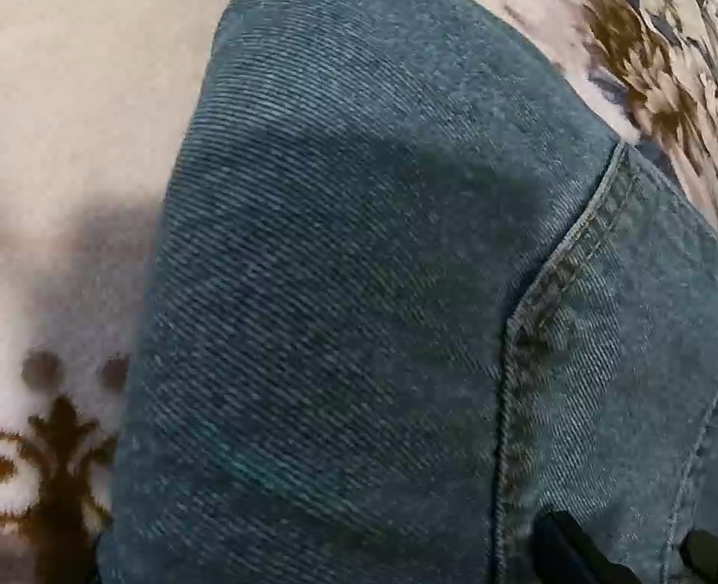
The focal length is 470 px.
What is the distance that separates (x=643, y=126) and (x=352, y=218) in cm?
19.8

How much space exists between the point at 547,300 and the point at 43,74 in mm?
146

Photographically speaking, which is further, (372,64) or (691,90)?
(691,90)

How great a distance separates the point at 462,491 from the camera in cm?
9.4

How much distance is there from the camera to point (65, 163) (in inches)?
3.68

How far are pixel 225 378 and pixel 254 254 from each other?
2.2 centimetres

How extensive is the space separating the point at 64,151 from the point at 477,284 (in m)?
0.10

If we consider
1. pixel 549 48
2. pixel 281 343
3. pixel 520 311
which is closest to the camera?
pixel 281 343

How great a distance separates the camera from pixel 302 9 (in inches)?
3.63

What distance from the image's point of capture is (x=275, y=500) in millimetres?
71

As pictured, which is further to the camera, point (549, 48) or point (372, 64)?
point (549, 48)

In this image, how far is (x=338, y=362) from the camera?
8.2 cm

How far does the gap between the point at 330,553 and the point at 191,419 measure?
0.03 metres

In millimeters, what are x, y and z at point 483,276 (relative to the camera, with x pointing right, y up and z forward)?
(28, 4, 105)

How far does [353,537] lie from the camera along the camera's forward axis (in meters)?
0.08

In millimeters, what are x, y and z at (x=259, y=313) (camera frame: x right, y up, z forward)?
(-17, -3, 78)

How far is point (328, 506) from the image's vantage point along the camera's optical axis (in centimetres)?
7.5

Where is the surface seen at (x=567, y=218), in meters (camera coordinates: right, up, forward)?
(0.059, 0.023, 0.124)

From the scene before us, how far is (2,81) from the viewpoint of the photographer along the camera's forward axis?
8.7cm

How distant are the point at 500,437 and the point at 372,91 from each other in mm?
83

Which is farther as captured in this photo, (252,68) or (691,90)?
(691,90)

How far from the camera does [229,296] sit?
0.08 m

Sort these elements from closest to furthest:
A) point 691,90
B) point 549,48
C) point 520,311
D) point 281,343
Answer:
point 281,343
point 520,311
point 549,48
point 691,90
